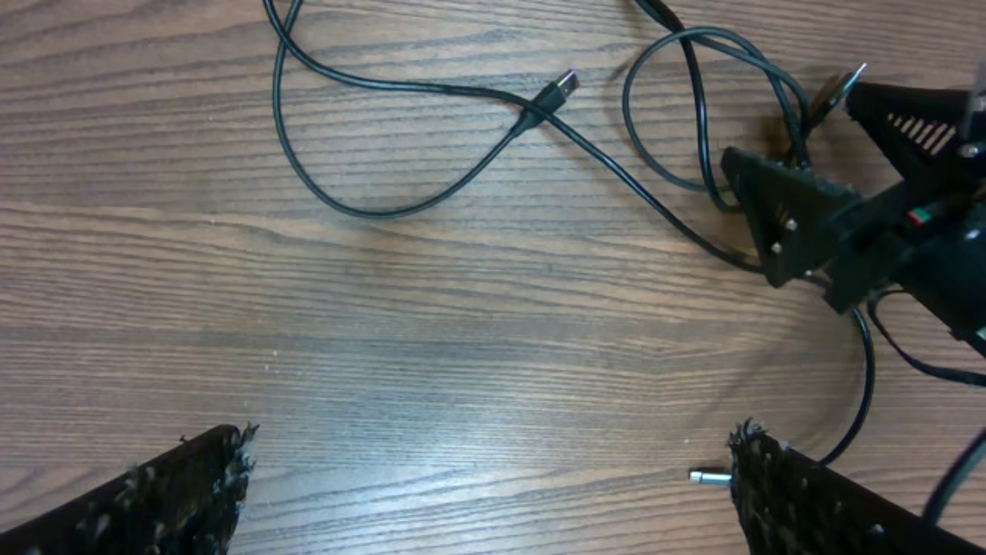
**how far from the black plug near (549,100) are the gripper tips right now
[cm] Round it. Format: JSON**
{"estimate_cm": 25}

